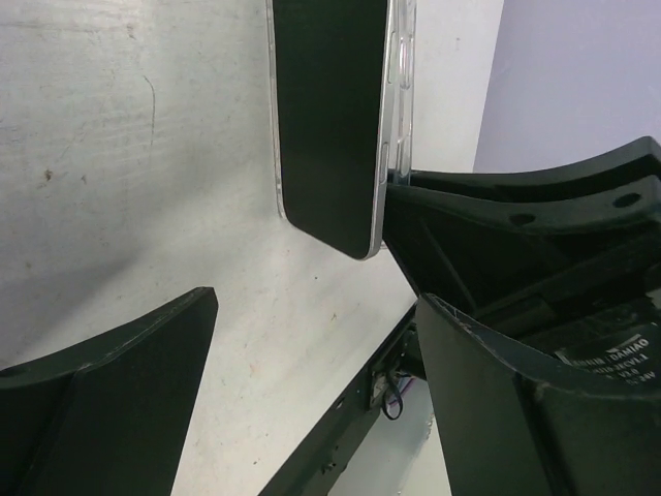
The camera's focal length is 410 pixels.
> Need to know the nearer one: the spot at (427, 346) or the spot at (191, 469).
The spot at (427, 346)
> Quick one: the spot at (577, 309) or the spot at (471, 352), which is farther out from the camera?
The spot at (577, 309)
> Camera-to-spot at (542, 234) range? A rough figure will do.
144 millimetres
> In this picture, how far from the camera is the spot at (249, 105)? A rough figure will do.
195 millimetres
> Are the camera and the spot at (46, 471) less than 30 millimetres apart? Return a boolean.
False
